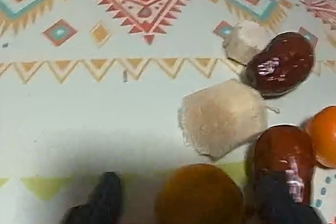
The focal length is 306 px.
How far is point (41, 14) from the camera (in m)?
0.184
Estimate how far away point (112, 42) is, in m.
0.182
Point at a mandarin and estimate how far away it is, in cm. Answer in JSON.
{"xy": [199, 205], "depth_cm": 10.3}
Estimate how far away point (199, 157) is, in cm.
14.8
